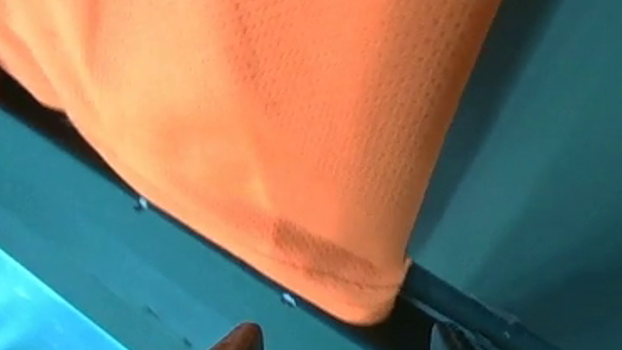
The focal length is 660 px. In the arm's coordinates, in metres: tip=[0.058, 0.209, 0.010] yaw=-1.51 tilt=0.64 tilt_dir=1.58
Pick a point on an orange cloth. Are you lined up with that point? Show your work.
Orange cloth: at (253, 12)
Where the gripper would land if lowered straight down: (360, 315)
Error right in the picture: about -0.014 m
Error up in the picture: about 0.075 m
Picture right, in the arm's axes = (cos(yaw), sin(yaw)) = (cos(-1.51), sin(-1.51)) = (0.061, -0.998)
Picture up, in the arm's axes = (-sin(yaw), cos(yaw)) = (0.998, 0.061)
Move = error right * picture right + error up * picture up = -0.014 * (0.061, -0.998) + 0.075 * (0.998, 0.061) = (0.074, 0.019) m
New position = tip + move = (0.058, 0.209) + (0.074, 0.019) = (0.132, 0.228) m
Distance to move = sqrt(0.074^2 + 0.019^2) = 0.076 m
Lined up (within 0.02 m)? 0.076 >= 0.02, so no
